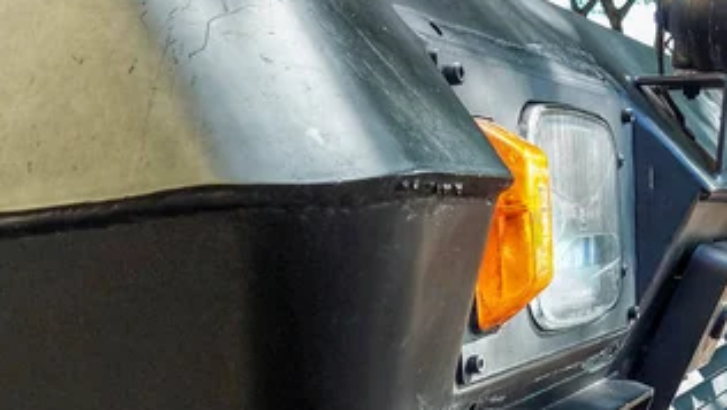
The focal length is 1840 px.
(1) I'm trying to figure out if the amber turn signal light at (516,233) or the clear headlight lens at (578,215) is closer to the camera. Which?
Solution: The amber turn signal light
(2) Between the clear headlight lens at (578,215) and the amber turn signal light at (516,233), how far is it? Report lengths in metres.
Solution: 0.358 metres
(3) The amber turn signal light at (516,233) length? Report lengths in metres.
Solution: 0.161 metres
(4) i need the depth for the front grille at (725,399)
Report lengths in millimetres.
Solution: 2650 millimetres
